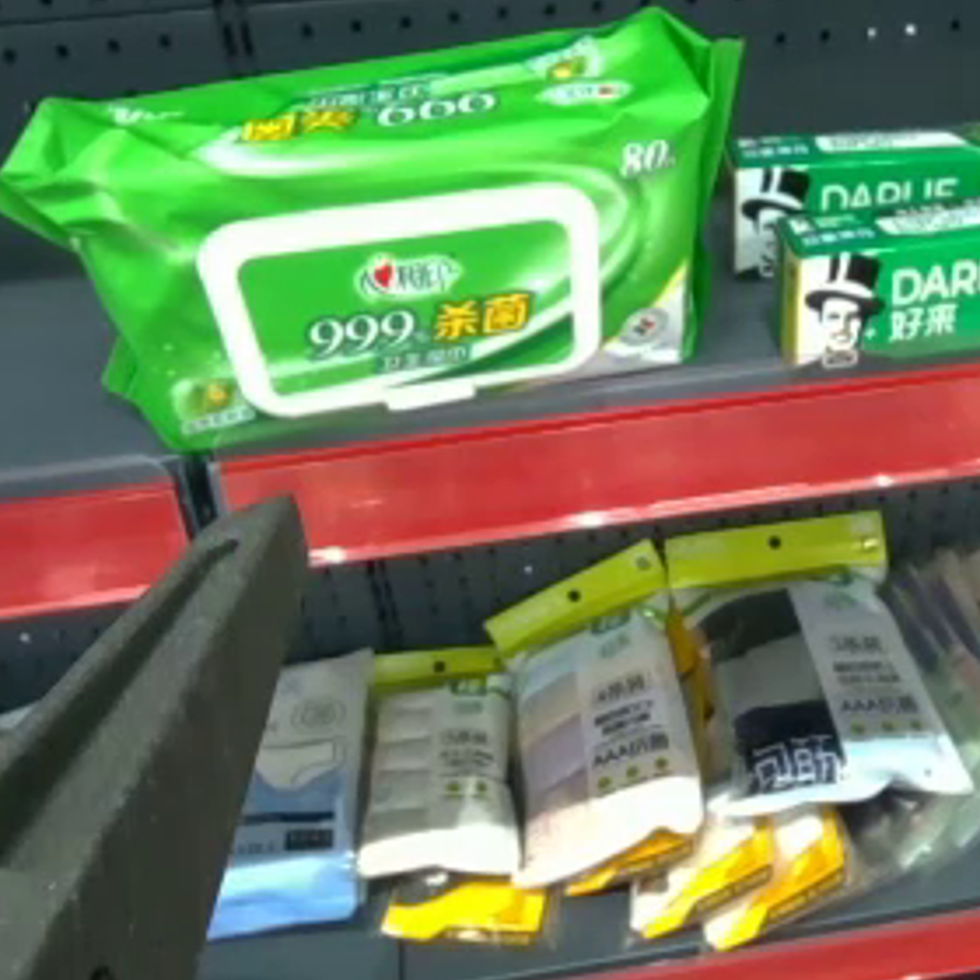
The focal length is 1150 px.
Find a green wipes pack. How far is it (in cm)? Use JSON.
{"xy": [393, 204], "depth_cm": 33.9}
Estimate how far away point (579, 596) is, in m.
0.906
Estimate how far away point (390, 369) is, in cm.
37.9
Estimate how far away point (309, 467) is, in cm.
39.9
